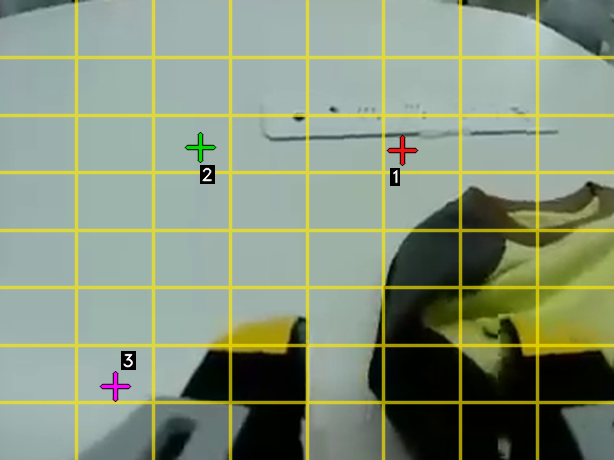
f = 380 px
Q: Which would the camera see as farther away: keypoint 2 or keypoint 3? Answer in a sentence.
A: Out of keypoint 2 and keypoint 3, the one further from the camera is keypoint 2.
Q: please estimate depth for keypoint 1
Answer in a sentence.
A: From the look of it, keypoint 1 is 28.2cm from the camera.
